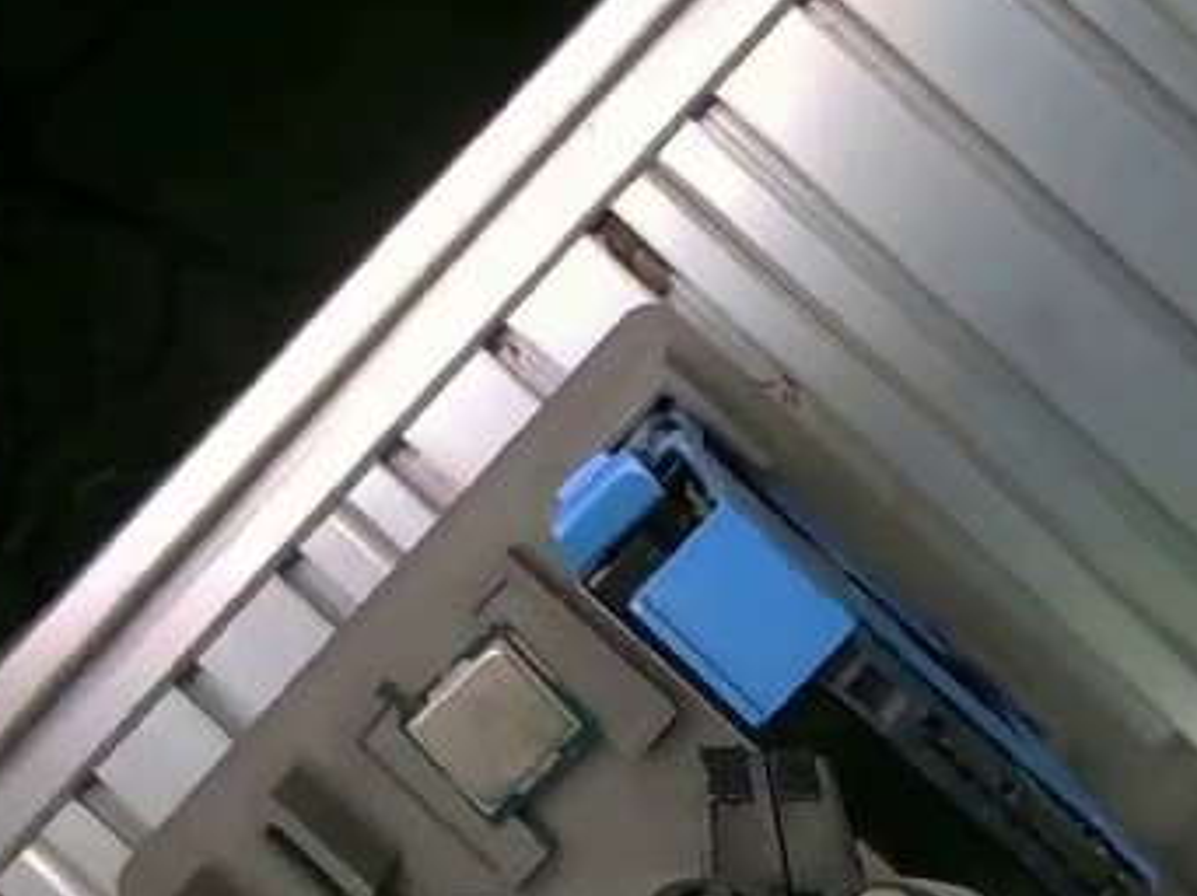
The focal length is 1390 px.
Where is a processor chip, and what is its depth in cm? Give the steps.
Pixel: (491, 726)
Opposite edges: (446, 673), (547, 775)
Span in pixels = √((547 − 446)² + (775 − 673)²) = 144 px
Real span ≈ 3.5 cm
Distance = focal length × real span ÷ span in pixels = 1390 × 3.5 ÷ 144 = 33.8 cm
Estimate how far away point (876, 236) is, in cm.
35.5
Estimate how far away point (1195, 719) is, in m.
0.353
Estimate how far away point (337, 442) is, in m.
0.356
